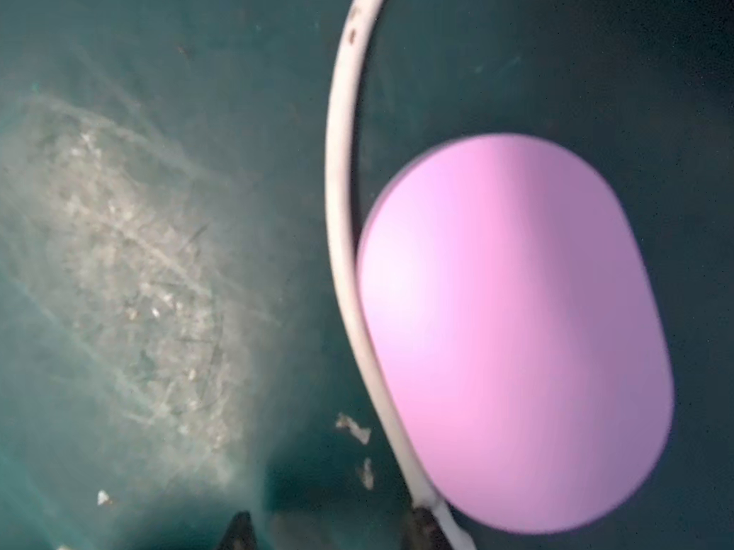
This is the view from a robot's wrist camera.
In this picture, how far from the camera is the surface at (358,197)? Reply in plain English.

Somewhere near 94 mm.

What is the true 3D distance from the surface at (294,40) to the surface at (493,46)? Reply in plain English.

Straight line: 37 mm.

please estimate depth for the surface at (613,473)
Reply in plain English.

The depth is 98 mm.

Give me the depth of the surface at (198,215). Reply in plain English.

The depth is 93 mm.

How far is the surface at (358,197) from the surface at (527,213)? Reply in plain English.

Looks like 31 mm.

